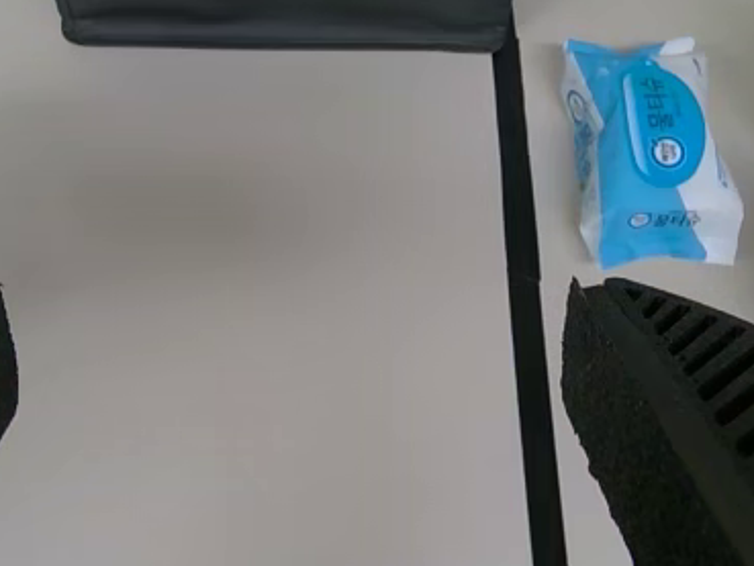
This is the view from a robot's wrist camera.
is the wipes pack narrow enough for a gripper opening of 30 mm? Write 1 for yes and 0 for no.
0
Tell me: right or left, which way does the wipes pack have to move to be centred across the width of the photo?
Left.
